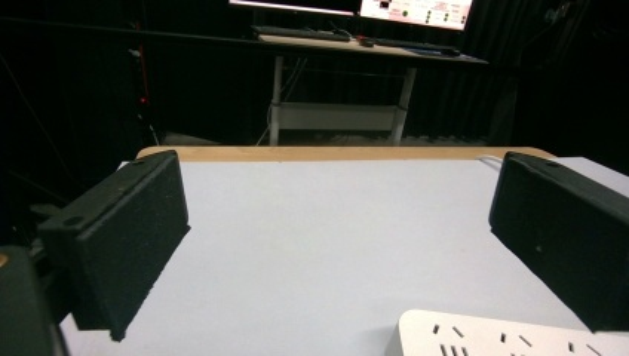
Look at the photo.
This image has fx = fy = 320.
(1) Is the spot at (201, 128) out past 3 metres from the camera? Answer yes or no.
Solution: no
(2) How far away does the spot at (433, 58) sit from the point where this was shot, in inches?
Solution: 51.5 inches.
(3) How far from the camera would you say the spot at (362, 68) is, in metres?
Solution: I'd say 2.192 metres.
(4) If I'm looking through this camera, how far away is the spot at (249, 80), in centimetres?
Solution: Its depth is about 191.7 centimetres.
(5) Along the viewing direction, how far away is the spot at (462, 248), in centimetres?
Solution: The spot at (462, 248) sits about 32.9 centimetres away.
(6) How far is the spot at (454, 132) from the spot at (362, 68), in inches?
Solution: That's roughly 42.4 inches.
